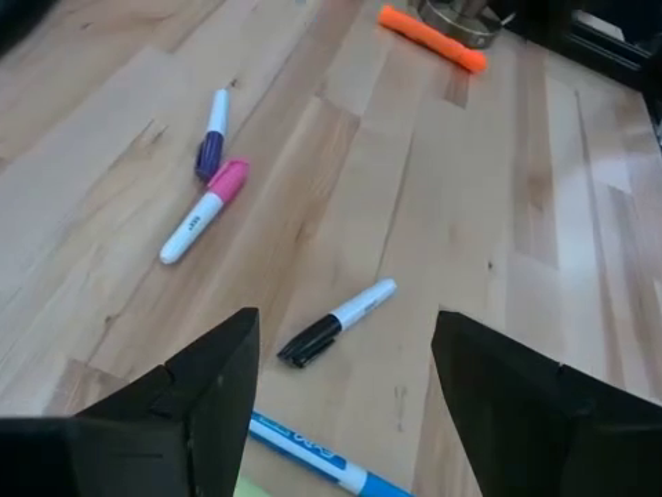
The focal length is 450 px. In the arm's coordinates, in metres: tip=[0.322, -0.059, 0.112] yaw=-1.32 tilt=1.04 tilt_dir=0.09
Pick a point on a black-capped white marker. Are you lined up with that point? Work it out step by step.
Black-capped white marker: pixel (313, 340)
Where the gripper would land, going straight down: (264, 457)
Gap right in the picture: about 0.020 m
Gap up in the picture: about 0.056 m
Picture right, in the arm's axes = (cos(yaw), sin(yaw)) = (cos(-1.32), sin(-1.32)) = (0.248, -0.969)
Picture up, in the arm's axes = (-sin(yaw), cos(yaw)) = (0.969, 0.248)
Move = gap right * picture right + gap up * picture up = 0.020 * (0.248, -0.969) + 0.056 * (0.969, 0.248) = (0.059, -0.005) m
New position = tip + move = (0.322, -0.059) + (0.059, -0.005) = (0.381, -0.064) m
Length of the move = sqrt(0.059^2 + (-0.005)^2) = 0.059 m
Lined up (within 0.02 m)? 0.059 >= 0.02, so no
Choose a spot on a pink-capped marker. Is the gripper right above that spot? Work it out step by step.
Pink-capped marker: pixel (228, 181)
Where the gripper would land, going straight down: (264, 457)
Gap right in the picture: about -0.035 m
Gap up in the picture: about 0.151 m
Picture right, in the arm's axes = (cos(yaw), sin(yaw)) = (cos(-1.32), sin(-1.32)) = (0.248, -0.969)
Picture up, in the arm's axes = (-sin(yaw), cos(yaw)) = (0.969, 0.248)
Move = gap right * picture right + gap up * picture up = -0.035 * (0.248, -0.969) + 0.151 * (0.969, 0.248) = (0.138, 0.071) m
New position = tip + move = (0.322, -0.059) + (0.138, 0.071) = (0.460, 0.012) m
Length of the move = sqrt(0.138^2 + 0.071^2) = 0.155 m
Lined up (within 0.02 m)? 0.155 >= 0.02, so no
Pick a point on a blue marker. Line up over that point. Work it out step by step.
Blue marker: pixel (288, 442)
Where the gripper would land, going straight down: (264, 457)
Gap right in the picture: about 0.009 m
Gap up in the picture: about 0.005 m
Picture right, in the arm's axes = (cos(yaw), sin(yaw)) = (cos(-1.32), sin(-1.32)) = (0.248, -0.969)
Picture up, in the arm's axes = (-sin(yaw), cos(yaw)) = (0.969, 0.248)
Move = gap right * picture right + gap up * picture up = 0.009 * (0.248, -0.969) + 0.005 * (0.969, 0.248) = (0.007, -0.007) m
New position = tip + move = (0.322, -0.059) + (0.007, -0.007) = (0.329, -0.066) m
Length of the move = sqrt(0.007^2 + (-0.007)^2) = 0.010 m
Lined up before moving (within 0.02 m)? 0.010 < 0.02, so yes
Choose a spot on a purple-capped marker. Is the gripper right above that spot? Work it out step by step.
Purple-capped marker: pixel (213, 145)
Where the gripper would land, going straight down: (264, 457)
Gap right in the picture: about -0.048 m
Gap up in the picture: about 0.180 m
Picture right, in the arm's axes = (cos(yaw), sin(yaw)) = (cos(-1.32), sin(-1.32)) = (0.248, -0.969)
Picture up, in the arm's axes = (-sin(yaw), cos(yaw)) = (0.969, 0.248)
Move = gap right * picture right + gap up * picture up = -0.048 * (0.248, -0.969) + 0.180 * (0.969, 0.248) = (0.163, 0.091) m
New position = tip + move = (0.322, -0.059) + (0.163, 0.091) = (0.485, 0.032) m
Length of the move = sqrt(0.163^2 + 0.091^2) = 0.187 m
Lined up (within 0.02 m)? 0.187 >= 0.02, so no
